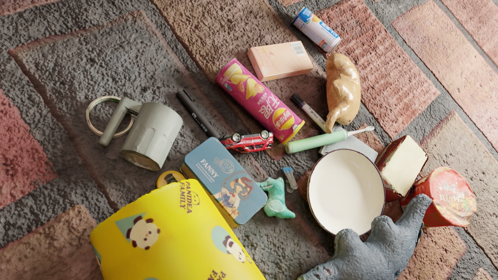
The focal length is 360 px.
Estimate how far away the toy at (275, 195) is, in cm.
73.8
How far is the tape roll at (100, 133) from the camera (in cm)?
68.4
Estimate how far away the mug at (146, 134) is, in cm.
66.0
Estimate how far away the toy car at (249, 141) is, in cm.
74.9
